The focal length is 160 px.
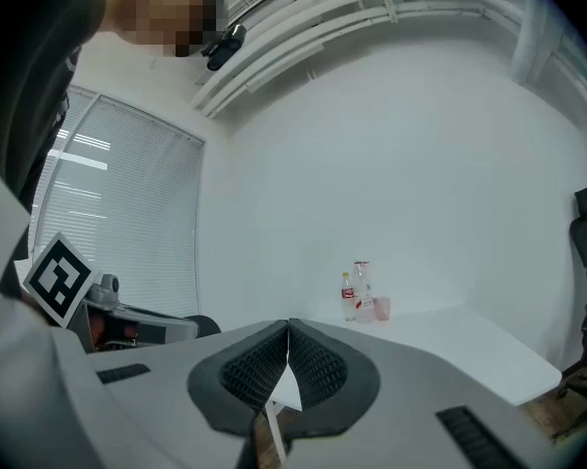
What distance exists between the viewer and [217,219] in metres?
1.393

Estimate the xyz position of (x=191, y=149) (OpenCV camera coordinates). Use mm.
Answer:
(-1003, -854, 1299)

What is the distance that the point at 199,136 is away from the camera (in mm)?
1349

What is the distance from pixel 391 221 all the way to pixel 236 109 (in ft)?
7.686

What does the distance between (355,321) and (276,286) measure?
0.522m

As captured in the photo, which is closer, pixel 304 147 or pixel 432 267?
pixel 432 267

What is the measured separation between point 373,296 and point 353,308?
116 millimetres

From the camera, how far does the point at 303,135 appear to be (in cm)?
107.9

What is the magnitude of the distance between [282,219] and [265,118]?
3.705ft

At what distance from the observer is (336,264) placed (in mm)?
819

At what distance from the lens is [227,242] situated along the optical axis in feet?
4.266

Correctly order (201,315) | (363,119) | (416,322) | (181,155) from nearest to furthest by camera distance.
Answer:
(416,322) < (363,119) < (201,315) < (181,155)

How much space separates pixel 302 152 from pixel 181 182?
41.81 inches

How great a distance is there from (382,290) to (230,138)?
2.094m

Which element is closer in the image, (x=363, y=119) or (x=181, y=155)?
(x=363, y=119)

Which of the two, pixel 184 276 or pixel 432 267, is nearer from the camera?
pixel 432 267

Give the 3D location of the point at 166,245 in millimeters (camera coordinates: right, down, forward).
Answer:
(-952, 73, 986)

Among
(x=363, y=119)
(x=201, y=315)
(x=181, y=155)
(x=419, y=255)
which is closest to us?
(x=419, y=255)

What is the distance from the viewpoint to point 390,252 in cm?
69.0

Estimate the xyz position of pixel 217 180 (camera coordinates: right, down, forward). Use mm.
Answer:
(-758, -554, 1448)

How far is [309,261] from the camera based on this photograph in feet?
2.948

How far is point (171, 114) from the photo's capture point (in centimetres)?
113.1

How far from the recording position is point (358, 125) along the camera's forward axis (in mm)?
863
